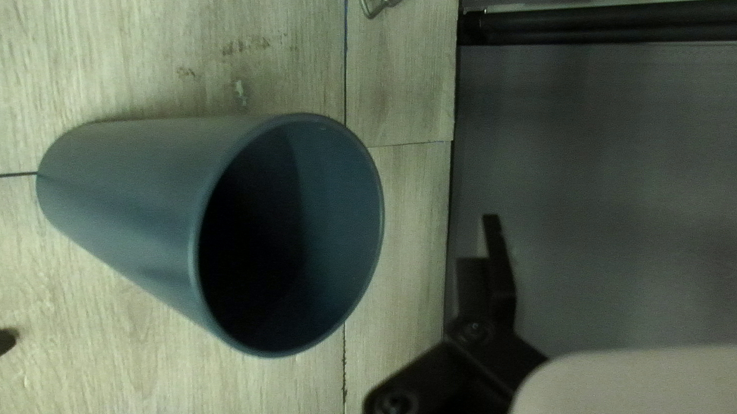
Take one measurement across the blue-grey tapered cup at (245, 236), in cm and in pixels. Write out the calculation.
Real size: about 13.4 cm
Opposite edges: (76, 243), (383, 231)
Apparent size = sqrt((383 - 76)^2 + (243 - 231)^2) = 307 px
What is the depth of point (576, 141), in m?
0.534
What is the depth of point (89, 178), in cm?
20.3
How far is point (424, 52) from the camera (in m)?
0.465
